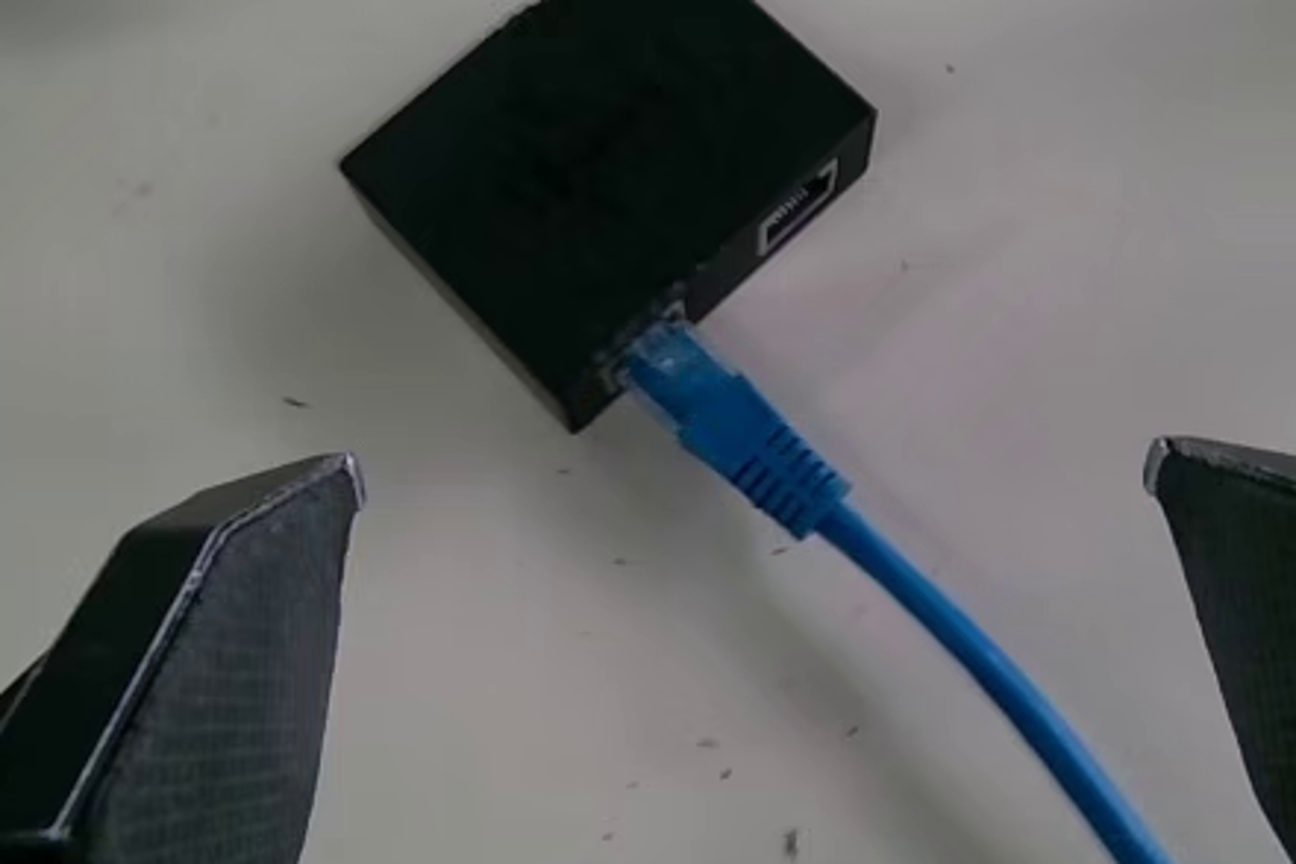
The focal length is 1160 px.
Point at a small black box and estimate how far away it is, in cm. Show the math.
Pixel: (636, 136)
Opposite edges: (454, 301), (768, 17)
Apparent size = sqrt((768 - 454)^2 + (301 - 17)^2) = 423 px
Physical size ≈ 5.7 cm
Distance from the camera = focal length * physical size / apparent size = 1160 * 5.7 / 423 = 15.6 cm
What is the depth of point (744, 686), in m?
0.149
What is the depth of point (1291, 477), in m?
0.083
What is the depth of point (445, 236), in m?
0.153
